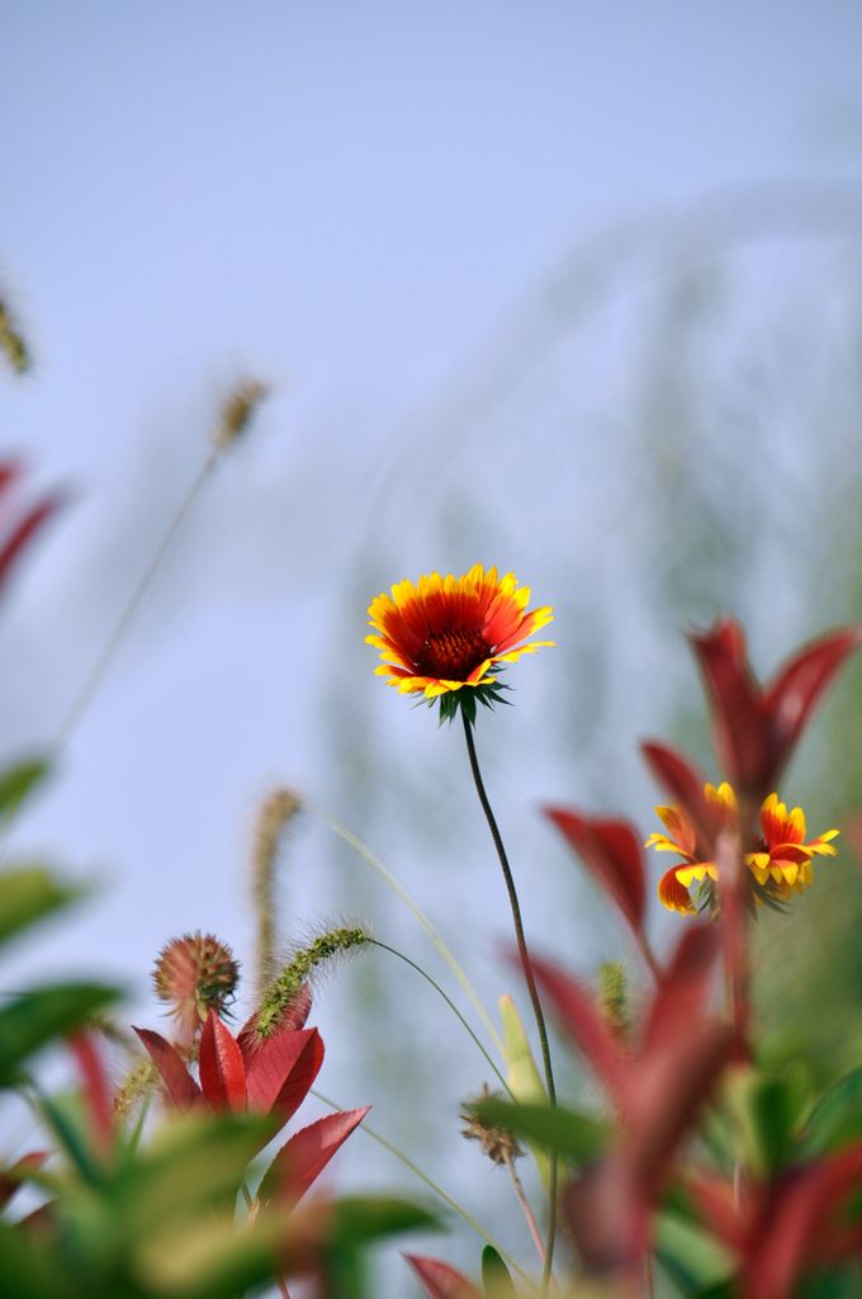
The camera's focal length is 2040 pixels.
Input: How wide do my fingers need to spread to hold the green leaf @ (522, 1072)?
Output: 1.0 cm
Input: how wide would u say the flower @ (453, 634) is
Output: 6.9 cm
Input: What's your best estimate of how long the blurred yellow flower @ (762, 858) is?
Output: 5.8 cm
